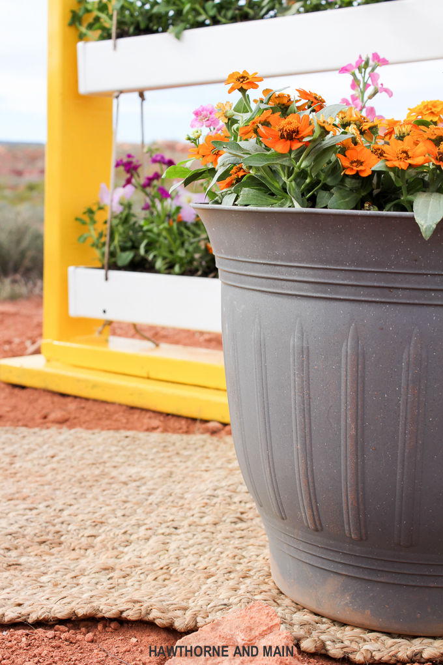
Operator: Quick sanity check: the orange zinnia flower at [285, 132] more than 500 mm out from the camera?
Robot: yes
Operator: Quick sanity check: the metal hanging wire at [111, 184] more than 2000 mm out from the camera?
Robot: no
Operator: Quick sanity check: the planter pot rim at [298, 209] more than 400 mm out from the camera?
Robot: yes
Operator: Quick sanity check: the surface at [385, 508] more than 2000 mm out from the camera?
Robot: no
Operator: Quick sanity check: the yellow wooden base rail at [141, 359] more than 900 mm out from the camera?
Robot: yes
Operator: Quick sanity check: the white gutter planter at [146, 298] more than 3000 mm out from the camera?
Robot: no
